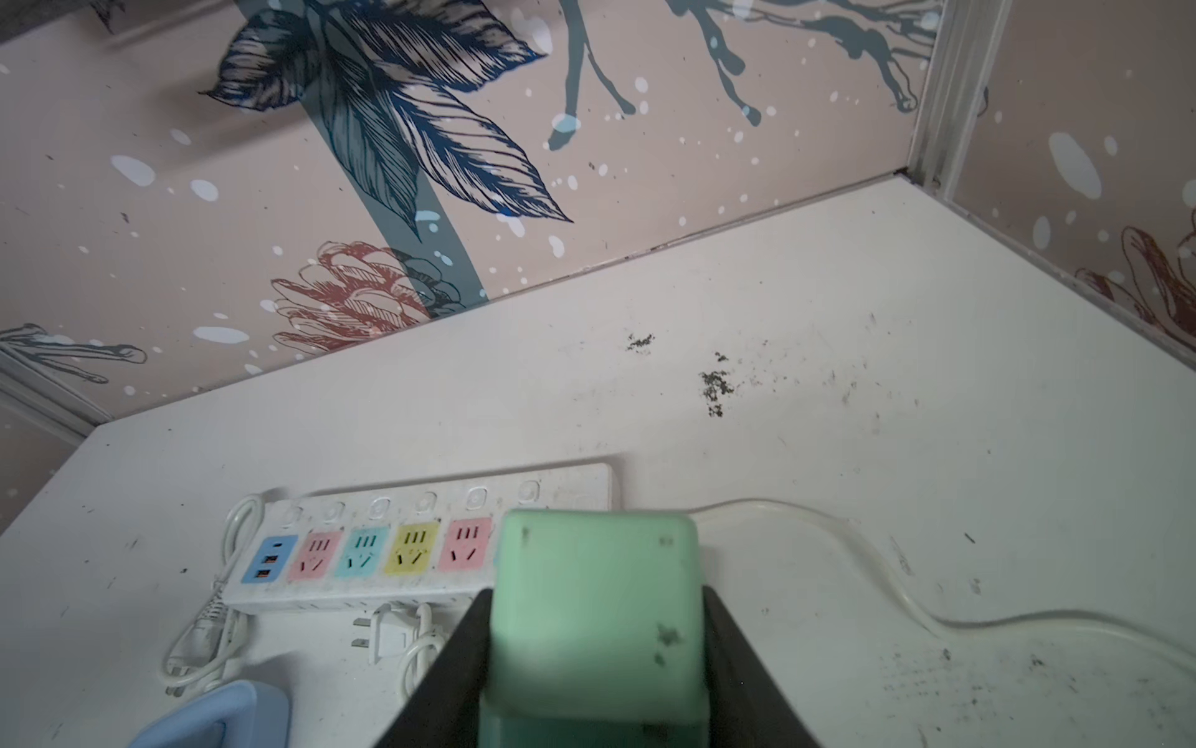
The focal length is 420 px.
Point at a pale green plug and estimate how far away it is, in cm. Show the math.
Position in the image: (595, 563)
Endpoints: (490, 622), (704, 628)
Apparent size = sqrt((704 - 490)^2 + (628 - 622)^2) = 214 px
Physical size ≈ 3.9 cm
Distance from the camera = focal length * physical size / apparent size = 420 * 3.9 / 214 = 7.7 cm
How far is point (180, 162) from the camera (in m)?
0.447
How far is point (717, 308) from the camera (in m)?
0.419
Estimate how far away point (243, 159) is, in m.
0.451
